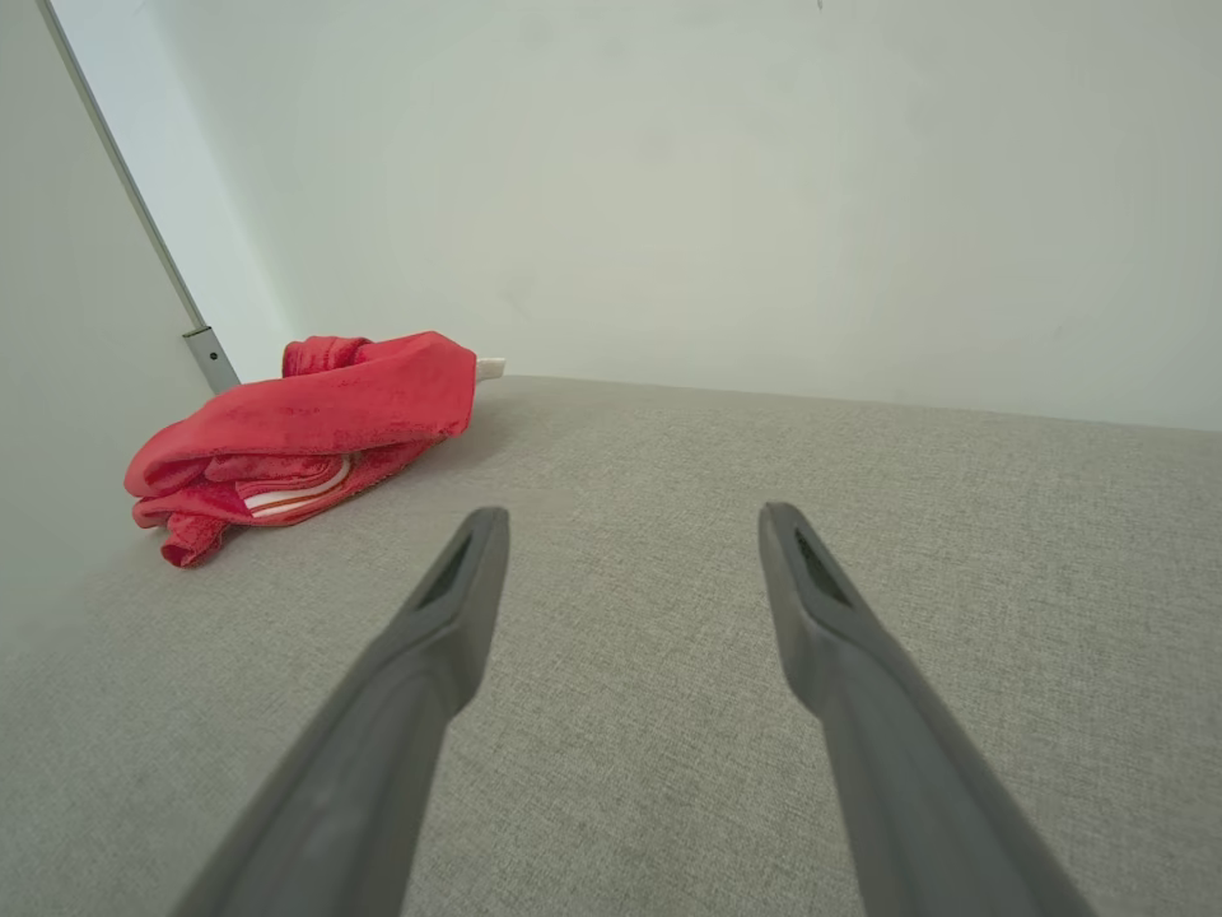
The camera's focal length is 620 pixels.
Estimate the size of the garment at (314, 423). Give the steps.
True size: about 24.1 cm
Endpoints: (134, 516), (462, 347)
Size in pixels = sqrt((462 - 134)^2 + (516 - 347)^2) = 369 px
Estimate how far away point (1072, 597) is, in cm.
21.7
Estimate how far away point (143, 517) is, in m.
0.402
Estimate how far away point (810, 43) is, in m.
0.475
